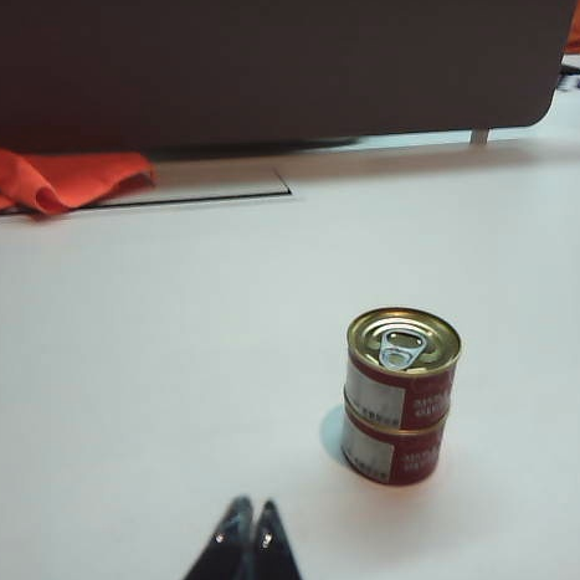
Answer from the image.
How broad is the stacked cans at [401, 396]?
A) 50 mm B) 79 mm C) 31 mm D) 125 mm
A
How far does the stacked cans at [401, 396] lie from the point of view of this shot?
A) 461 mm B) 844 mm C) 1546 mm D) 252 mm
D
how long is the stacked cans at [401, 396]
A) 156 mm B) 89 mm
B
